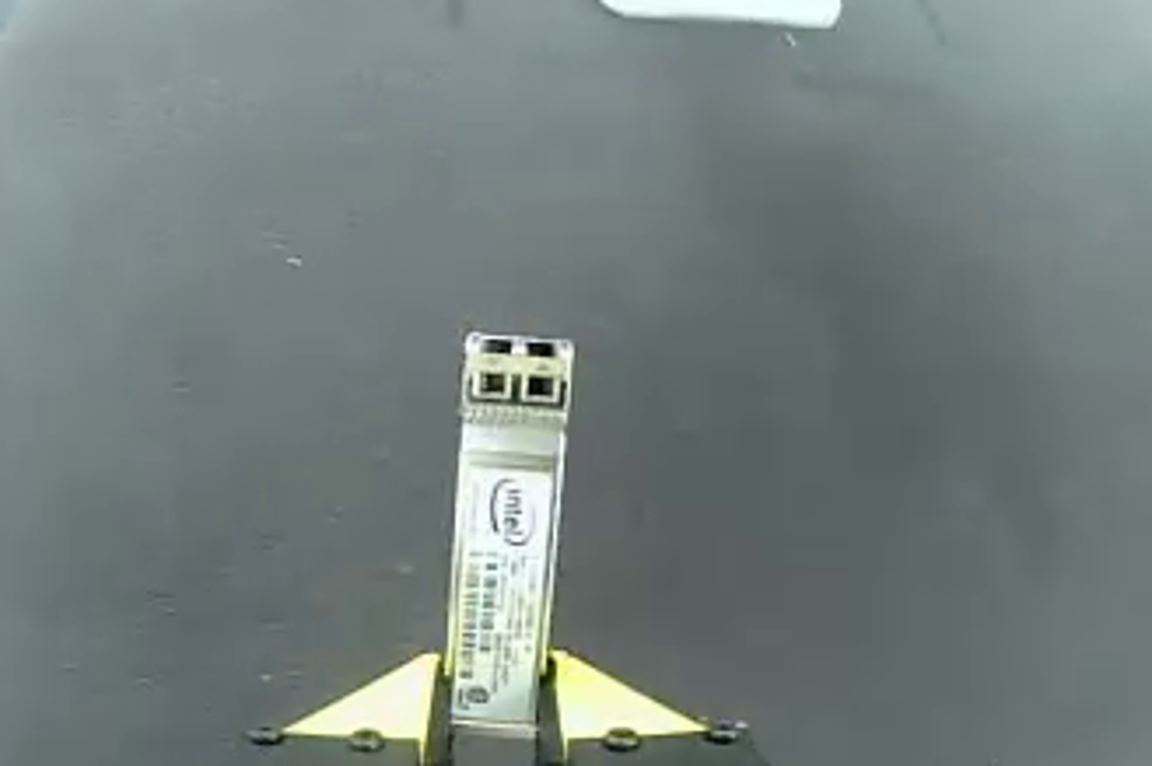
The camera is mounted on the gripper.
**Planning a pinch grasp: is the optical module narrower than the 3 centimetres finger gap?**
Yes.

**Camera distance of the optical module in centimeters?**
9.7

